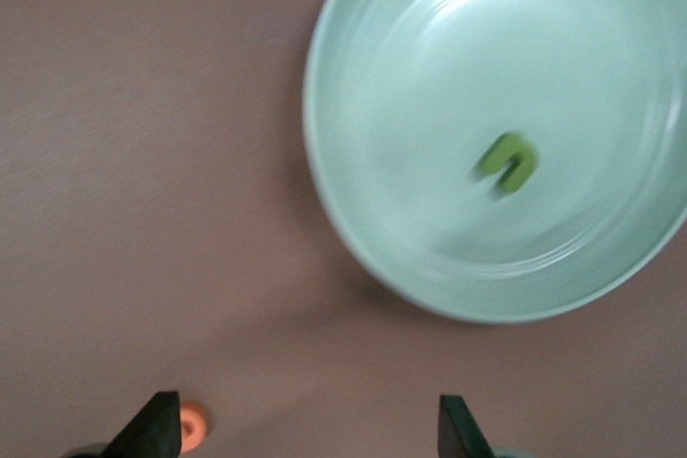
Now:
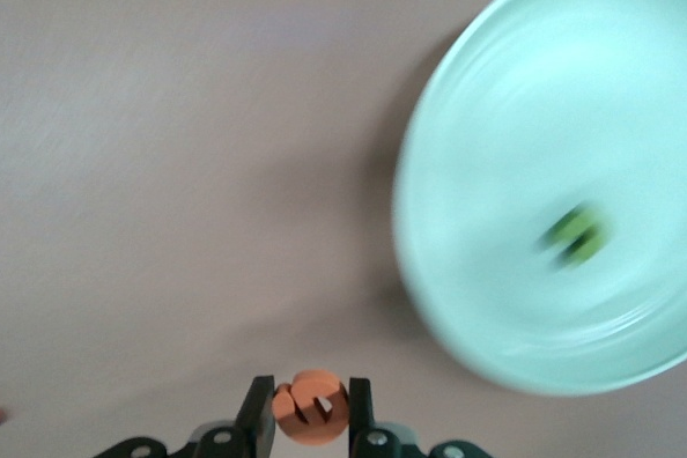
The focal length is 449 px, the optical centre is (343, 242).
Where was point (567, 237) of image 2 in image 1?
[499, 167]
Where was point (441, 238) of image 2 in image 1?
[371, 183]
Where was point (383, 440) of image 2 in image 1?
on the gripper
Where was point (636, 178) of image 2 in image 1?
[560, 101]
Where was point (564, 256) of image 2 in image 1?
[501, 187]
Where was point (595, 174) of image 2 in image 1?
[517, 101]
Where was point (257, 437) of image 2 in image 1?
on the gripper
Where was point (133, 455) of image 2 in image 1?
on the gripper
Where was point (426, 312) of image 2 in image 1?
[373, 260]
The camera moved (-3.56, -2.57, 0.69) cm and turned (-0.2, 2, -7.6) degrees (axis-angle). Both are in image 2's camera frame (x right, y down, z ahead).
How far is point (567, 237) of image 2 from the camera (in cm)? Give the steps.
Same point in image 1: (499, 167)
Lens distortion: small
With the camera's turn undone = (499, 167) rotated by (0.2, -2, 7.6) degrees = (490, 186)
Disparity in x = 490 - 567 = -77 px
Pixels from centre = 490 - 343 = 147 px
Depth = (focal length * move right - pixels from centre * move ahead) / disparity = (449 * (-3.56) - 147 * 0.69) / (-77) = (-1598.44 - 101.43) / (-77) = -1699.87 / (-77) = 22.1 cm
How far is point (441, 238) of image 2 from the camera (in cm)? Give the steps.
Same point in image 1: (371, 183)
Lens distortion: small
With the camera's turn undone = (371, 183) rotated by (0.2, -2, 7.6) degrees = (363, 185)
Disparity in x = 363 - 441 = -78 px
Pixels from centre = 363 - 343 = 20 px
Depth = (focal length * move right - pixels from centre * move ahead) / disparity = (449 * (-3.56) - 20 * 0.69) / (-78) = (-1598.44 - 13.8) / (-78) = -1612.24 / (-78) = 20.7 cm
